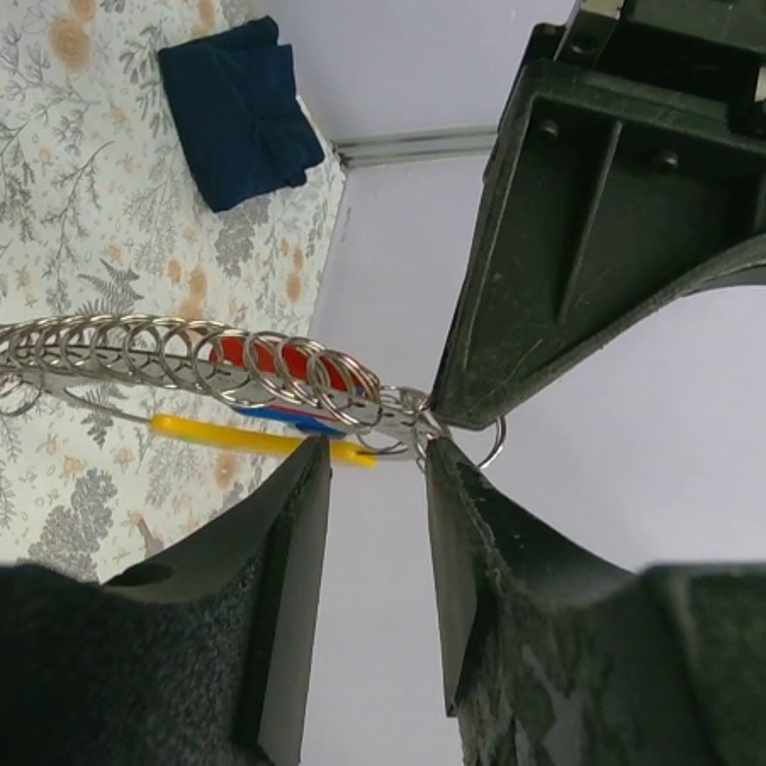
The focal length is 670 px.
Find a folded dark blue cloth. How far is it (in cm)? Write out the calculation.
Position in the image: (240, 104)
Edge pixels: (217, 35), (266, 192)
Apparent size = √((266 − 217)² + (192 − 35)²) = 164 px
Physical size ≈ 16.5 cm
Distance from the camera = focal length × physical size ÷ apparent size = 670 × 16.5 ÷ 164 = 67.4 cm
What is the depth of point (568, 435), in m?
0.769
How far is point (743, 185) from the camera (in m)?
0.159
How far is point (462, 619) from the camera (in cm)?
8.3
